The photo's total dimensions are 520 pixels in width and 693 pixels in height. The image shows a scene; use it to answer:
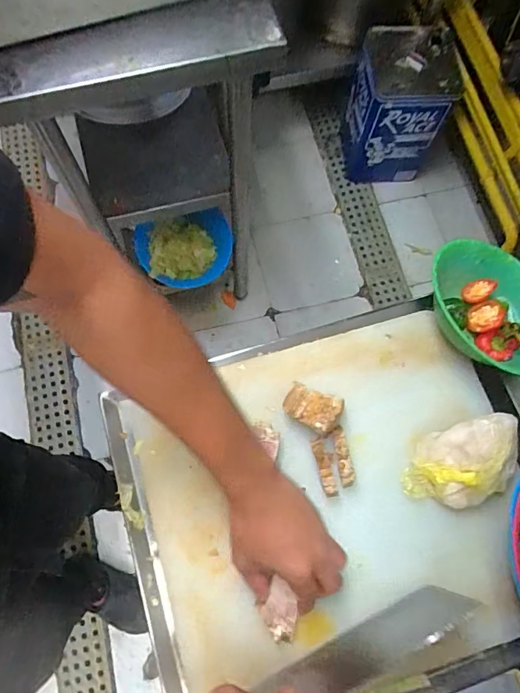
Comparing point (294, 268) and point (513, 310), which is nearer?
point (513, 310)

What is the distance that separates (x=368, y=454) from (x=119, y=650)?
95.4 centimetres

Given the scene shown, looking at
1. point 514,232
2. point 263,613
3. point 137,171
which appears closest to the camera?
point 263,613

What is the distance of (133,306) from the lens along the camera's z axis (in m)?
0.312

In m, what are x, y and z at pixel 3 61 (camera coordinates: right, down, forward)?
(-0.301, -0.335, 0.545)

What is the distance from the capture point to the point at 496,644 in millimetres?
443

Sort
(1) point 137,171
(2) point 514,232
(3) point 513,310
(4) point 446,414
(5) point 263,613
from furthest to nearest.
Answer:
(2) point 514,232 > (1) point 137,171 > (3) point 513,310 > (4) point 446,414 > (5) point 263,613

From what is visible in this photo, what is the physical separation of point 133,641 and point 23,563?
830 millimetres

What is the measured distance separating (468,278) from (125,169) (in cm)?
80.0

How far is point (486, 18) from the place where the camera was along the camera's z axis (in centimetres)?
128.2

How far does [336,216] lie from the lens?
4.923ft

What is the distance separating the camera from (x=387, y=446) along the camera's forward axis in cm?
50.6

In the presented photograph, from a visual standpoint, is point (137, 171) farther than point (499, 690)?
Yes

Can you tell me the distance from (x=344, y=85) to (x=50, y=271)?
1.524 meters

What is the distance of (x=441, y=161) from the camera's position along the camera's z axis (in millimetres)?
1427

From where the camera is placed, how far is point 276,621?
44.4 cm

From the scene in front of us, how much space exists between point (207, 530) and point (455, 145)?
1.345 m

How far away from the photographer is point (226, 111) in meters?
0.939

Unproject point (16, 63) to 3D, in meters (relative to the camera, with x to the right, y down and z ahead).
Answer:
(-0.288, -0.335, 0.549)

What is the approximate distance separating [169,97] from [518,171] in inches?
36.08

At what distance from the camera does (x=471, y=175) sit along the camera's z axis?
1459 mm

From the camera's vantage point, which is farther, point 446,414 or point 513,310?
point 513,310

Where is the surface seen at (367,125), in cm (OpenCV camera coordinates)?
(30.5, -62.9, 131.8)
